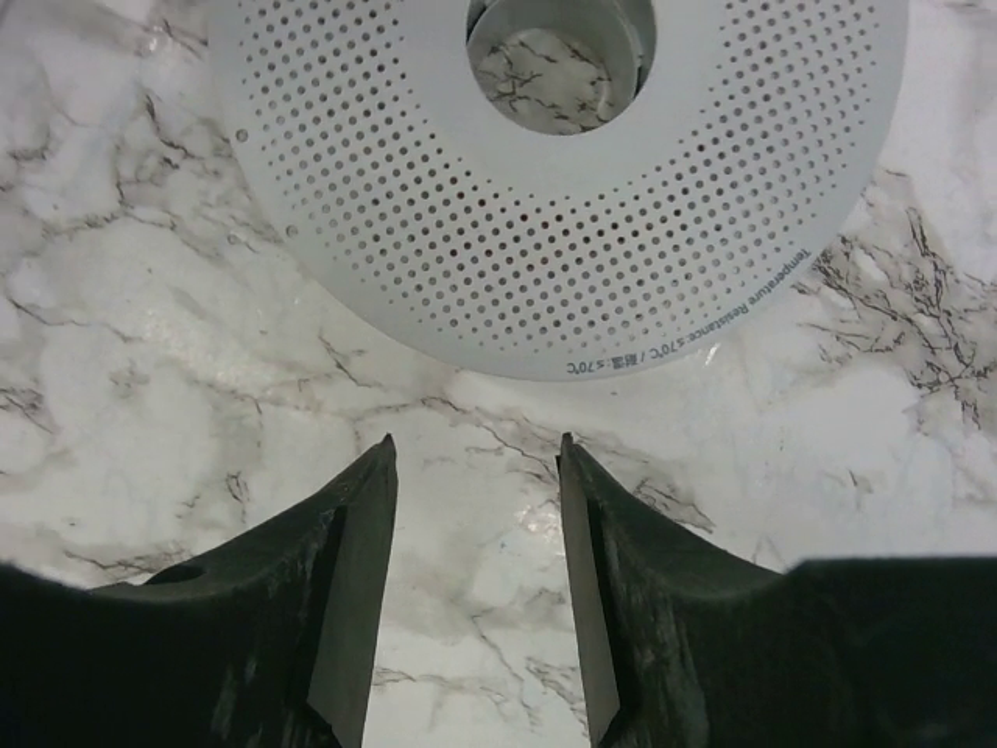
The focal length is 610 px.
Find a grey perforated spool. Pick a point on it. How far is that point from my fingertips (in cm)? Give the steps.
Where the fingertips would meet: at (477, 458), depth ≈ 14.9 cm
Grey perforated spool: at (514, 250), depth ≈ 18.1 cm
Ahead = object depth - fingertip depth = 18.1 - 14.9 = 3.2 cm
Right of the fingertips ≈ 1.0 cm
Down from the fingertips ≈ -5.7 cm
Straight-line distance = √(ahead² + right² + down²) = √(3.2² + 1.0² + (-5.7)²) = 6.6 cm
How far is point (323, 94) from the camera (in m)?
0.17
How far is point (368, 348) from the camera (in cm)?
25.0
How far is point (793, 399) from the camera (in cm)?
25.8
